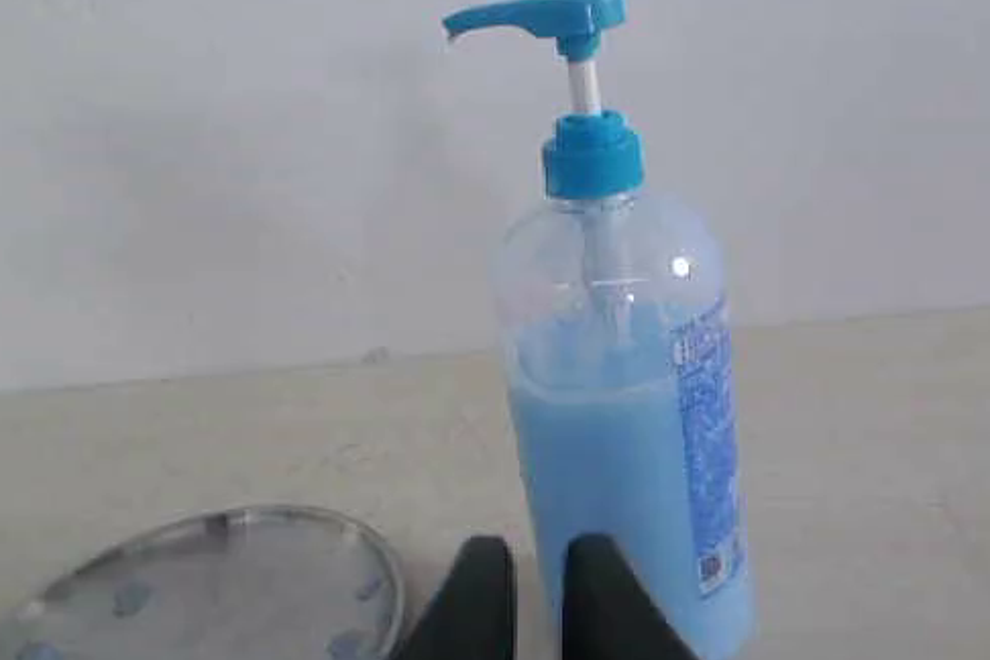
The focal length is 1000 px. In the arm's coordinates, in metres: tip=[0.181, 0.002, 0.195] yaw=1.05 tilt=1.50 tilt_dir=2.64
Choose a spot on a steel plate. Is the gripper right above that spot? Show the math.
Steel plate: at (208, 646)
Where the gripper would land: below the image
Gap right in the image ≈ -0.200 m
Gap up in the image ≈ 0.282 m
Image right, in the arm's axes = (cos(yaw), sin(yaw)) = (cos(1.05), sin(1.05)) = (0.498, 0.867)
Image up, in the arm's axes = (-sin(yaw), cos(yaw)) = (-0.867, 0.498)
Move = gap right × image right + gap up × image up = -0.200 × (0.498, 0.867) + 0.282 × (-0.867, 0.498) = (-0.344, -0.033) m
Target = tip + move = (0.181, 0.002) + (-0.344, -0.033) = (-0.163, -0.031) m
Distance to move = √((-0.344)² + (-0.033)²) = 0.346 m
Lined up (within 0.02 m)? 0.346 ≥ 0.02, so no
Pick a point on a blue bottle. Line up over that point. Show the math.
Blue bottle: at (624, 308)
Where the gripper would land: below the image
Gap right in the image ≈ 0.019 m
Gap up in the image ≈ 0.221 m
Image right, in the arm's axes = (cos(yaw), sin(yaw)) = (cos(1.05), sin(1.05)) = (0.498, 0.867)
Image up, in the arm's axes = (-sin(yaw), cos(yaw)) = (-0.867, 0.498)
Move = gap right × image right + gap up × image up = 0.019 × (0.498, 0.867) + 0.221 × (-0.867, 0.498) = (-0.182, 0.127) m
Target = tip + move = (0.181, 0.002) + (-0.182, 0.127) = (-0.001, 0.129) m
Distance to move = √((-0.182)² + 0.127²) = 0.222 m
Already lined up (within 0.02 m)? 0.222 ≥ 0.02, so no
